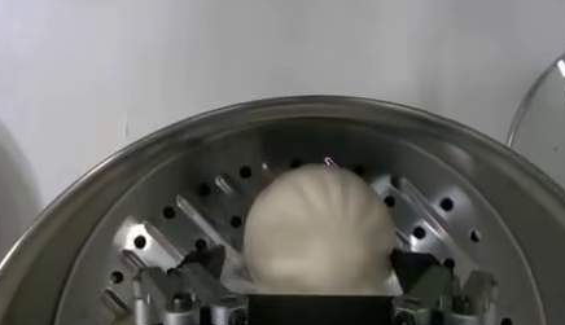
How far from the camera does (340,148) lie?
0.782ft

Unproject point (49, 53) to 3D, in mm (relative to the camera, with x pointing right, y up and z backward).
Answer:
(-204, 95, -375)

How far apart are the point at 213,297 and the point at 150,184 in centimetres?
9.8

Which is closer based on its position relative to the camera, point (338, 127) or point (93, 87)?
point (338, 127)

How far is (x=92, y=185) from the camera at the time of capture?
0.165 meters

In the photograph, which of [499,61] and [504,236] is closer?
[504,236]

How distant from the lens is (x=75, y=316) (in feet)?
0.784

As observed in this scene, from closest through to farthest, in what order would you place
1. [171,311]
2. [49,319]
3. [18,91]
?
1. [171,311]
2. [49,319]
3. [18,91]

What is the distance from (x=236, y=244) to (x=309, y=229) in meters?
0.042

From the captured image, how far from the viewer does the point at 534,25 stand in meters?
0.390

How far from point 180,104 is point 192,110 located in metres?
0.012

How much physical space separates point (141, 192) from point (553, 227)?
0.669 feet

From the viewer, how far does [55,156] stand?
37.9 cm

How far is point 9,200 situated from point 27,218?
0.022 meters

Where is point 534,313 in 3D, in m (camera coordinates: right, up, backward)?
(0.145, -0.087, -0.244)

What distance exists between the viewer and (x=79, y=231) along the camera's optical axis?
8.74 inches

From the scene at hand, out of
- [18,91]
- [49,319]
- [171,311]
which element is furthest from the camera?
[18,91]

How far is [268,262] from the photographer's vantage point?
0.752ft

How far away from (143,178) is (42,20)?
0.235 m

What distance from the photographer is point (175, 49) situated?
0.379 m

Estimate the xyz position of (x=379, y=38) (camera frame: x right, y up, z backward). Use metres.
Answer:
(0.087, 0.112, -0.386)

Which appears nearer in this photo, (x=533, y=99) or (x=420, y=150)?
(x=420, y=150)

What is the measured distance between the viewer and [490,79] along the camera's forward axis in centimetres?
39.1
